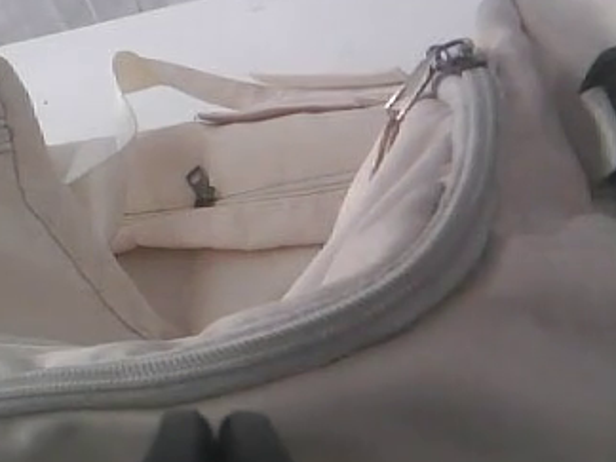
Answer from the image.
Question: Tell me how far into the scene the spot at pixel [88, 434] sits, measured from the camera. Report lengths in millimetres. Leave out the unit.
Answer: 196

Question: Give me the range from the camera to the top zipper at [164, 365]. Report lengths in millimetres. Leave out the unit.
Answer: 193

Question: Tell me how far into the scene the spot at pixel [29, 284] sits, measured from the camera. Report lengths in millimetres. Leave out the unit.
Answer: 395

Question: Is the spot at pixel [461, 183] nearer the camera than the spot at pixel [194, 173], or is it the reverse?
Answer: spot at pixel [461, 183]

Question: Estimate the camera's range to the spot at pixel [265, 59]. Report lengths in millimetres. Leave out the unit.
Answer: 664

Question: Depth of the spot at pixel [455, 308] from the viewer, in millimetres? Leave out the unit.
Answer: 196

Question: How far from the camera would you say the spot at pixel [398, 333] is, in millimetres? Leave out the unit.
Answer: 193

